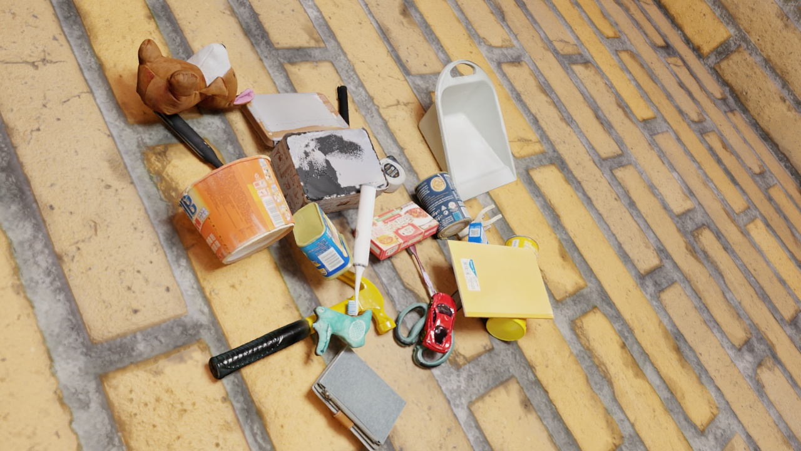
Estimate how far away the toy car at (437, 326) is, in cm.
96.6
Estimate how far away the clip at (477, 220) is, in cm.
115.9
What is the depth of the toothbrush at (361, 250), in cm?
93.0
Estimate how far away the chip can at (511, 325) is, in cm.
110.7
